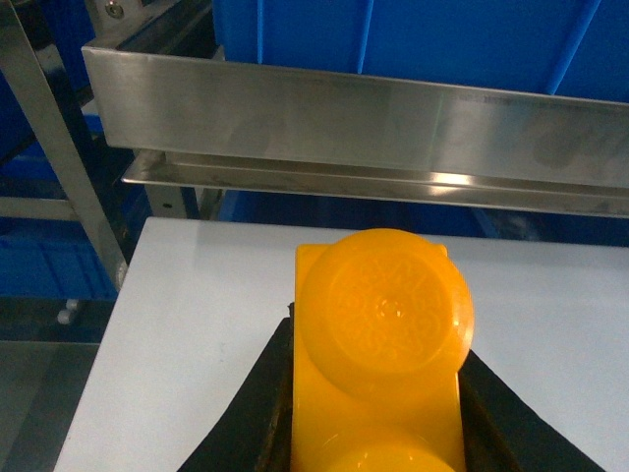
> Which is nearer in depth, the point at pixel [383, 325] or the spot at pixel [553, 62]?
point at pixel [383, 325]
> For the log: distance between the point at pixel [383, 325] and the spot at pixel [200, 399], in cm? A rough figure will do. Number only.
27
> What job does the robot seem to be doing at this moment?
The task isn't clear, but the gripper seems to be positioned over a mostly bare white surface.
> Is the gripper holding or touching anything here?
Can't tell for sure; a rounded orange piece sits at the gripper, but it may be part of it.
> What's the z-distance of the spot at pixel [472, 411] from the camera, in cm? A rough figure will do. Number only.
7
> Compare the depth of the spot at pixel [88, 155] and the spot at pixel [527, 82]. Which is farther?
spot at pixel [88, 155]
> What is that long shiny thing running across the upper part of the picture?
It is a silvery metal beam or rail.
